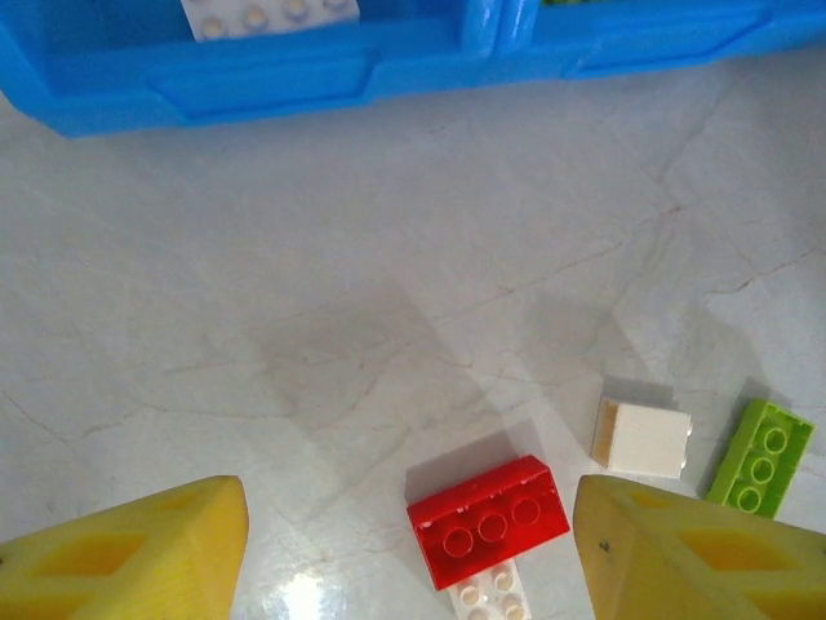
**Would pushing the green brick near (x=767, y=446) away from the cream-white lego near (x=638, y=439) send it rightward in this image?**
Yes.

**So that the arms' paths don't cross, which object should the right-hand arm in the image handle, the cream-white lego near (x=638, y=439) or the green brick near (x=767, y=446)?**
The green brick.

